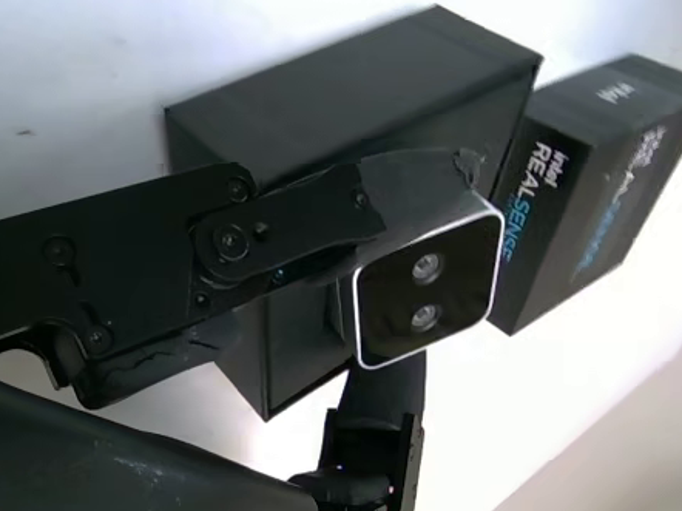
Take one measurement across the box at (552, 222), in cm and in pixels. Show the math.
Real size ≈ 12.2 cm
Edge pixels: (495, 324), (645, 59)
Size in pixels = √((645 - 495)² + (324 - 59)²) = 305 px
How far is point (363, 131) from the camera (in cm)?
12.2
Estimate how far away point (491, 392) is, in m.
0.438
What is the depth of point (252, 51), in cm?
14.2
